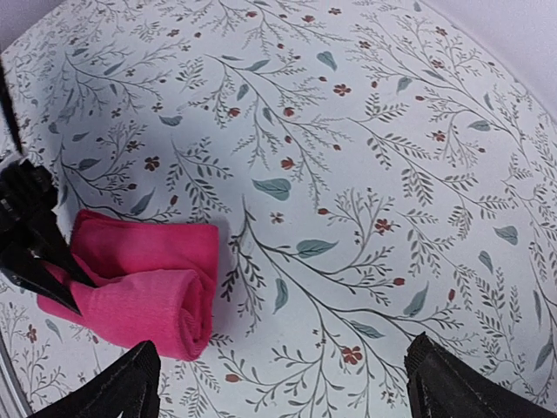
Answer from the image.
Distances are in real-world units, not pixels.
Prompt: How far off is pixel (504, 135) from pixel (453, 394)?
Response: Around 0.306 m, point to point.

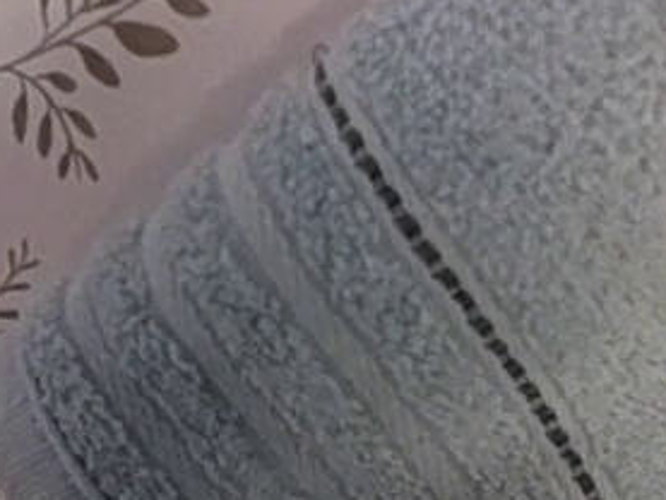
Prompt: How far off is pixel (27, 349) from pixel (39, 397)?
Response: Around 0.007 m, point to point.

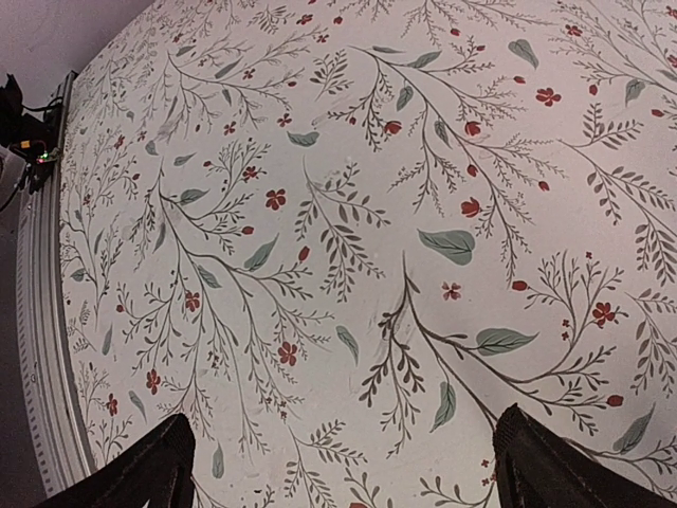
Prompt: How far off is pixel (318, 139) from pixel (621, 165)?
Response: Around 0.204 m, point to point.

